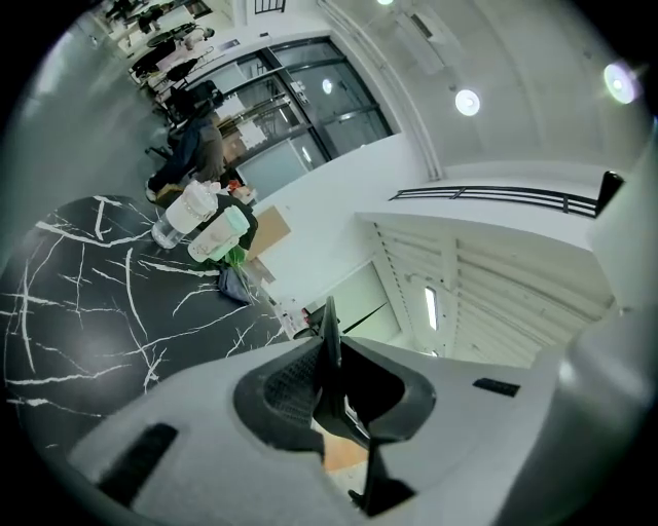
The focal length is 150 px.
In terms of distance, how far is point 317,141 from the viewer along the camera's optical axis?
288.8cm

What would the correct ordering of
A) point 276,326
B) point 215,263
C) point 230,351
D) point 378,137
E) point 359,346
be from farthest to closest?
point 378,137, point 276,326, point 215,263, point 230,351, point 359,346

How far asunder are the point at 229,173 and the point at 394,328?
6.298 meters

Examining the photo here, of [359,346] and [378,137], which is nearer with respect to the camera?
[359,346]

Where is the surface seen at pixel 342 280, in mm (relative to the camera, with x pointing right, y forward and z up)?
(308, 3592, -450)

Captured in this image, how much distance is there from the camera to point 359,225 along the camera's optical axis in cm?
331.3

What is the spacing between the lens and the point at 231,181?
89.39 inches

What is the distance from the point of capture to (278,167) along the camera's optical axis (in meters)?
2.831

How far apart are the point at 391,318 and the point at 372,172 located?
430.8 cm

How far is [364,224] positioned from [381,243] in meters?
0.681

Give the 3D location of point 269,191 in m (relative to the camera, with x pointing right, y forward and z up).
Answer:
(-1.228, 2.916, 1.447)

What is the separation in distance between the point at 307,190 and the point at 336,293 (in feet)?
8.126

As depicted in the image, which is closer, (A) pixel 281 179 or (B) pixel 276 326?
(B) pixel 276 326

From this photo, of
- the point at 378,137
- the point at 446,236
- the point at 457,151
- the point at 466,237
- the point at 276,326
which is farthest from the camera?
the point at 378,137

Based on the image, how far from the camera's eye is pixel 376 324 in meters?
4.592

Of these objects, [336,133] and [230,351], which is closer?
[230,351]

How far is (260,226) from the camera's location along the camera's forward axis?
2.755 meters

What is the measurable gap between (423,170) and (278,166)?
140.00 inches

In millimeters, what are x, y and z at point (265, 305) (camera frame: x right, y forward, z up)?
(-288, 656, -198)

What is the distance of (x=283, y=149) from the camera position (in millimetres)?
2752

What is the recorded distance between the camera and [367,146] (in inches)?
113.50

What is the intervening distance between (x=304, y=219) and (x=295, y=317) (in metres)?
2.139

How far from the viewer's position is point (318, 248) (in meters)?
3.208
